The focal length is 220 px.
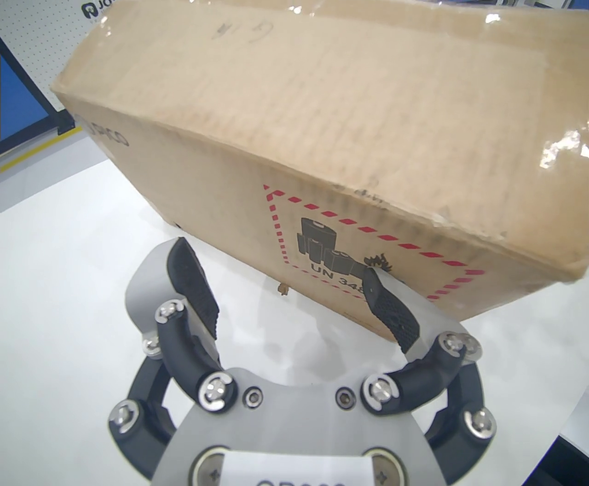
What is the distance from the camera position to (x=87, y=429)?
169mm

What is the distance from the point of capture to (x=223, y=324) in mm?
213

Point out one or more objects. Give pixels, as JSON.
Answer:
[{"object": "side wall", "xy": [322, 115]}]

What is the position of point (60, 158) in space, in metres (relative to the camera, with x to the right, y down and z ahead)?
(-1.491, -0.527, 1.254)

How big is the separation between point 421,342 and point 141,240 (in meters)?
0.31

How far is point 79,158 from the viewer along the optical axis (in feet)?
4.08

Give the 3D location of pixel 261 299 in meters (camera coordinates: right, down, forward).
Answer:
(-0.040, 0.058, 0.224)

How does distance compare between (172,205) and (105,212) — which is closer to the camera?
(172,205)

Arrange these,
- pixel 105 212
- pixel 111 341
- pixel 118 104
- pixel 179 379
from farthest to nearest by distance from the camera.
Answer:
pixel 105 212 > pixel 111 341 > pixel 118 104 > pixel 179 379

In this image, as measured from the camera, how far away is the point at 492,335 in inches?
7.66

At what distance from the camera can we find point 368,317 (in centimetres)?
17.7

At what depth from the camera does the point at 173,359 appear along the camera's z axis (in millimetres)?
69

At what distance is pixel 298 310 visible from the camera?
0.711 ft

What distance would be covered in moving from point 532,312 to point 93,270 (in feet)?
1.58

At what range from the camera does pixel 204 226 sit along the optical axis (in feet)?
0.66

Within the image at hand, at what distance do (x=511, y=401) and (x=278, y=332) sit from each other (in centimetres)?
21.0

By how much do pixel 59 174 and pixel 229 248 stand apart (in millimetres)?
1620

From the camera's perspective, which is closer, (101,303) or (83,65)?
(83,65)
